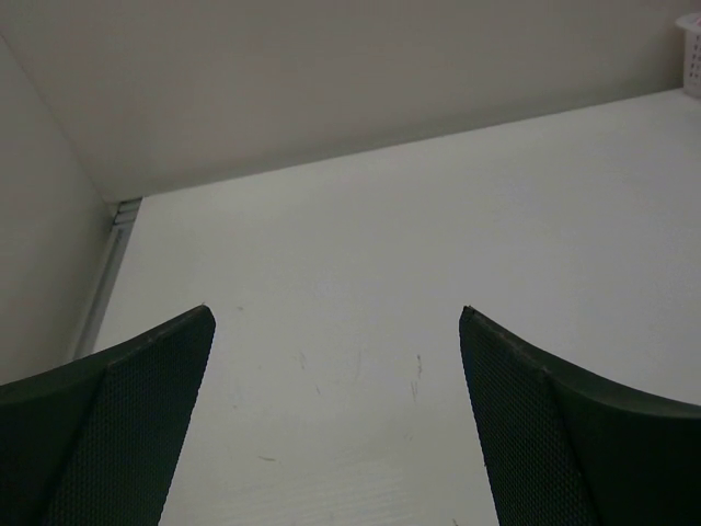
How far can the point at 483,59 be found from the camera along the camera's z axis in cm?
63.8

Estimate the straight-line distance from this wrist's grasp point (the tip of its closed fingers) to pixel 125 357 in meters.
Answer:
0.069

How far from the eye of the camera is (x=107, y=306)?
0.466m

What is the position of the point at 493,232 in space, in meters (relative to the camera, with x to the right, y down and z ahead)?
(0.161, -0.032, 0.472)

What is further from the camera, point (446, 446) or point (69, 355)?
point (69, 355)

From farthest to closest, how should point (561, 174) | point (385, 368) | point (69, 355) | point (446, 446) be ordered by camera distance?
point (561, 174) → point (69, 355) → point (385, 368) → point (446, 446)

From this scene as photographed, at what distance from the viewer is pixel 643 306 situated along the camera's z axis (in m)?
0.376

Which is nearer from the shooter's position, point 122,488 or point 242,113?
point 122,488

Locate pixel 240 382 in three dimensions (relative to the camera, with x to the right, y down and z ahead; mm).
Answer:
(-92, 104, 368)

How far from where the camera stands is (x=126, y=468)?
0.093 meters

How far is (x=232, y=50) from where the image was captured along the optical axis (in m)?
0.563

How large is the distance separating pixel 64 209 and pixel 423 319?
19.14 inches

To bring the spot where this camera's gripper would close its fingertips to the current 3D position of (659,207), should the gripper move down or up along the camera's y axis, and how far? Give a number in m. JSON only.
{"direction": "up", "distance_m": 0.076}

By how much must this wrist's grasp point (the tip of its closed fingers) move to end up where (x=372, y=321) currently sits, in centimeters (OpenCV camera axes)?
(3.0, 3.9, 25.1)

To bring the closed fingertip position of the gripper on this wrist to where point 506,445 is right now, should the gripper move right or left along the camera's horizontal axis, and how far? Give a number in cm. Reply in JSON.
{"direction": "right", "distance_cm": 4.5}

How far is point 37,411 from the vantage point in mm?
67

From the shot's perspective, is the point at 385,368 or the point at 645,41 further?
the point at 645,41

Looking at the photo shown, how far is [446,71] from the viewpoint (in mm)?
638

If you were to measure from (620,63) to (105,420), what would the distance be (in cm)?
84.8

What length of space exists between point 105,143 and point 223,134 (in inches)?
6.53

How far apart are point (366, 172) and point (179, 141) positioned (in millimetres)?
281

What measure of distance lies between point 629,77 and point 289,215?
0.617 meters

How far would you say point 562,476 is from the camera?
7.5cm

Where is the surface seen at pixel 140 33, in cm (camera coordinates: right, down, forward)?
(-25.6, -28.3, 53.0)

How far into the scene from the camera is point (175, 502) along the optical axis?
301 mm

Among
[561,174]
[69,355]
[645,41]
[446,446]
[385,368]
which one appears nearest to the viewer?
[446,446]

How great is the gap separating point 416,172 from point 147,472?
0.525 m
